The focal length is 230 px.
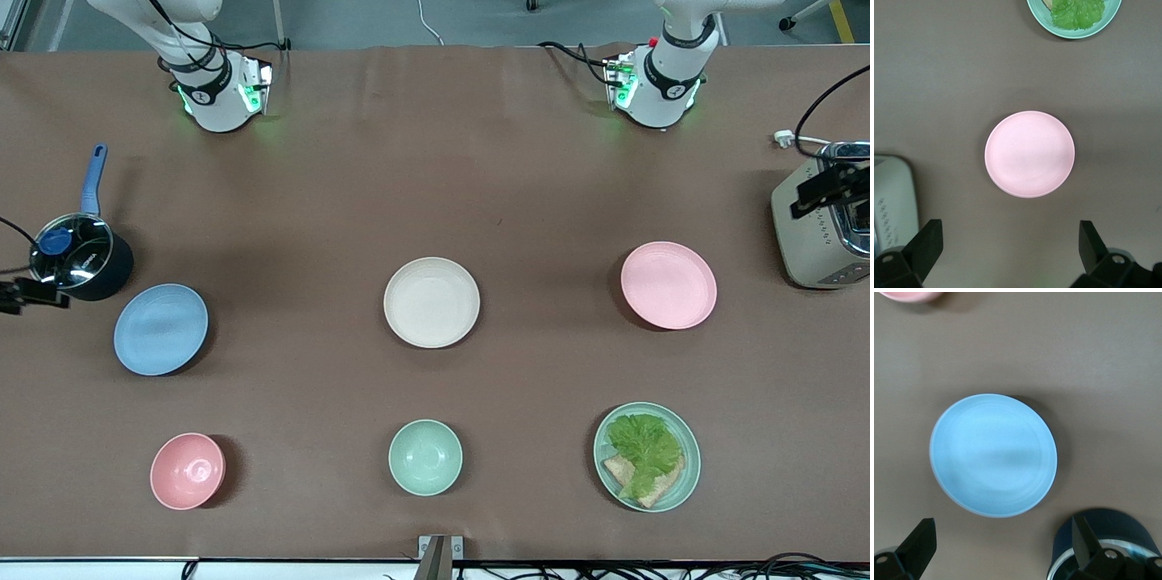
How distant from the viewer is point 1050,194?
55.9 cm

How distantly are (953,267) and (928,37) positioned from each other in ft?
1.76

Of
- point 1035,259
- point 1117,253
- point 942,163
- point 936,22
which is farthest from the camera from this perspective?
point 1035,259

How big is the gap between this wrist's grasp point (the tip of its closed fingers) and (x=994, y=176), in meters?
0.36

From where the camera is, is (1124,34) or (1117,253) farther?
(1124,34)

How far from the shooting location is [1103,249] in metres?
0.11

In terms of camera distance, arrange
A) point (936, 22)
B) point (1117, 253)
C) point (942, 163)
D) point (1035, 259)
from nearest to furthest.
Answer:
1. point (1117, 253)
2. point (936, 22)
3. point (942, 163)
4. point (1035, 259)

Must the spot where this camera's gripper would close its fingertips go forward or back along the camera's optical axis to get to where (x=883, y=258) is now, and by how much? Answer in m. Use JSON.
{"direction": "back", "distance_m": 0.055}

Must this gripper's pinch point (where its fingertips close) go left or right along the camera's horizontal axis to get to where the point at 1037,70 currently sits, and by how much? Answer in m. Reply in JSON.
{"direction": "right", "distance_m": 0.049}

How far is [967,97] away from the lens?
0.50m

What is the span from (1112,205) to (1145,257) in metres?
0.19

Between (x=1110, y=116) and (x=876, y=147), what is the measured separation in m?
0.53

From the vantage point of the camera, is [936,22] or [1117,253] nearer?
[1117,253]

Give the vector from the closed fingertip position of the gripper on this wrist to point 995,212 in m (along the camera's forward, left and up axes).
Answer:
(0.395, 0.049, -0.101)

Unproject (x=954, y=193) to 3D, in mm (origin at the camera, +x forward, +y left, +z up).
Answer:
(542, 147, -114)

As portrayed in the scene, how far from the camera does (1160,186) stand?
573 mm

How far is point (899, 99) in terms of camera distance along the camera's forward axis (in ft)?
1.62

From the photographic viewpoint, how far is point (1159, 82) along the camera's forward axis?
0.52 metres

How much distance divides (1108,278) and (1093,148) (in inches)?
18.68

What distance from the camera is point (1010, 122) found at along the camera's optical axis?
0.51 meters

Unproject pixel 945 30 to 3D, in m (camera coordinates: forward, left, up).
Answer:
(0.475, 0.147, 0.229)

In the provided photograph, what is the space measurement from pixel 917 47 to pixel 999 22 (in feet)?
0.57

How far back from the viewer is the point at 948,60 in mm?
486

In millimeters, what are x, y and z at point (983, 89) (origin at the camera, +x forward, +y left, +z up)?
(502, 75, 116)

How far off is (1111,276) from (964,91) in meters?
0.47

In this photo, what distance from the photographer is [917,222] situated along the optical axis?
53.5 centimetres

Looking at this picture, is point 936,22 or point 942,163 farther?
point 942,163
